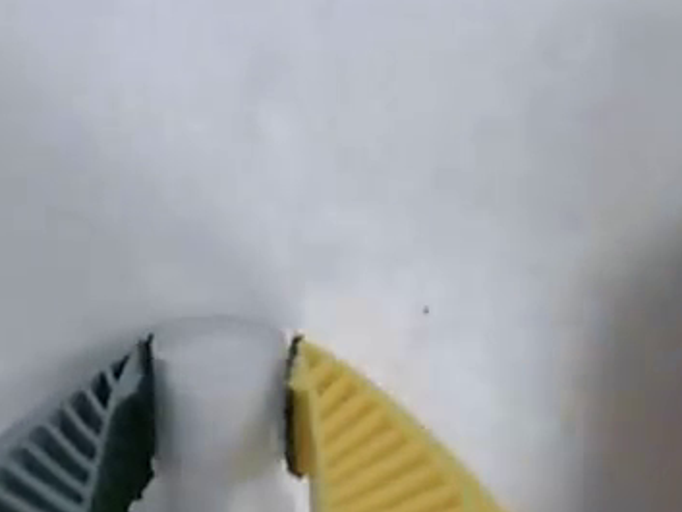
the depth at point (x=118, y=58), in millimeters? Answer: 127mm
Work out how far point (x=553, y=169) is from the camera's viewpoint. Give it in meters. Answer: 0.142m
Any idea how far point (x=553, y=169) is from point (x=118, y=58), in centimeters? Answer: 6.9cm
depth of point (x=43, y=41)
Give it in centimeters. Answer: 12.5cm
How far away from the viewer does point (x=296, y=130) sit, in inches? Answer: 5.3in
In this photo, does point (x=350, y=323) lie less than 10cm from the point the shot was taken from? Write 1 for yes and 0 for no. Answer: 0
